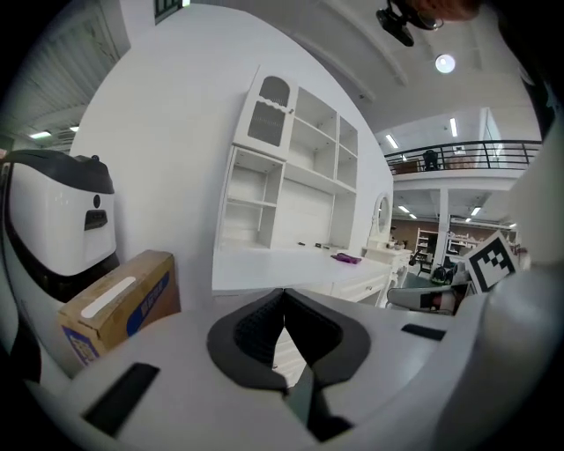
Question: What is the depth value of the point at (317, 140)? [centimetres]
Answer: Seen from the camera, the point at (317, 140) lies at a depth of 89.2 centimetres.

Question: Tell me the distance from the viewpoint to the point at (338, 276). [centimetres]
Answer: In camera coordinates, the point at (338, 276) has a depth of 48.8 centimetres.

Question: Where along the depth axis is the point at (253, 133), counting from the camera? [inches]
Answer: Relative to the camera, the point at (253, 133) sits at a depth of 23.0 inches.

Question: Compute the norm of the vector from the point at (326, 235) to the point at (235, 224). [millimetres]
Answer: The distance from the point at (326, 235) to the point at (235, 224) is 819 millimetres.

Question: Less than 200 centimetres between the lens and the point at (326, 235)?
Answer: Yes

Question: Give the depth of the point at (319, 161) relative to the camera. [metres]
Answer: The distance between the lens and the point at (319, 161) is 1.014 metres.

